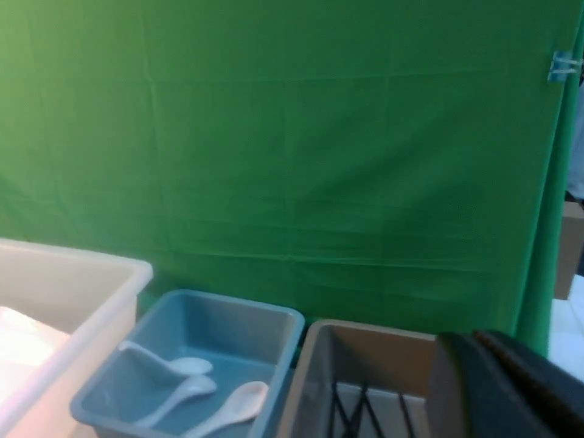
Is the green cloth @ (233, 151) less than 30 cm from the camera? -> Nope
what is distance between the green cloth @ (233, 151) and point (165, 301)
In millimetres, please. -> approx 264 mm
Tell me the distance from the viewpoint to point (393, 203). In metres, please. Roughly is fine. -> I'd estimate 0.74 m.
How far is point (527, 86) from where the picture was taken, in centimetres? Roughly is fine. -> It's roughly 64 cm from the lens.
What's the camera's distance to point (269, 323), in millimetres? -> Roughly 843 mm from the viewpoint.
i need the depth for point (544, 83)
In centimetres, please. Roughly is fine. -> I'd say 63 cm.
